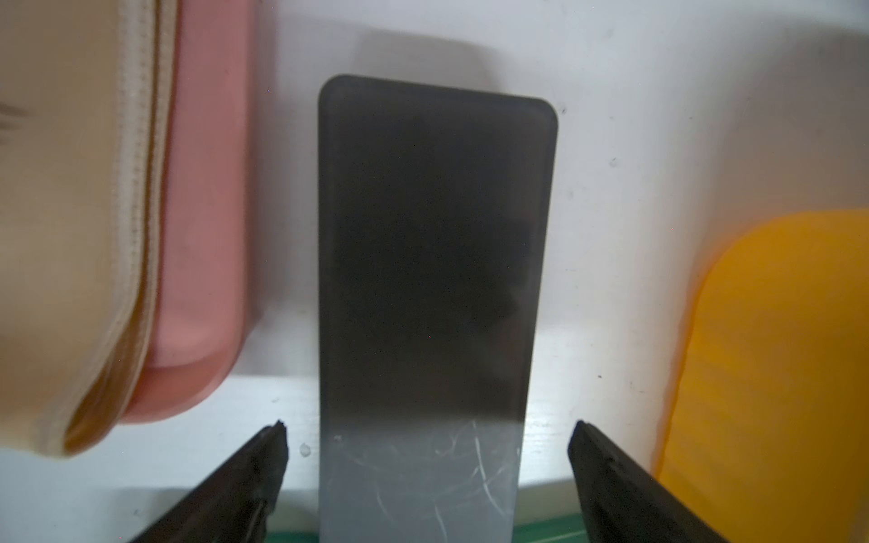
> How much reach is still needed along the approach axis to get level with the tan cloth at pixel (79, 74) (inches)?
The along-axis distance from the fingertips to the tan cloth at pixel (79, 74) works out to 1.4 in.
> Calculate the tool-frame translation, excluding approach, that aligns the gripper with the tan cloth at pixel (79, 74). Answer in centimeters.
To center the tan cloth at pixel (79, 74) on the tool axis, the gripper moves 9.8 cm to the left and 9.4 cm up.
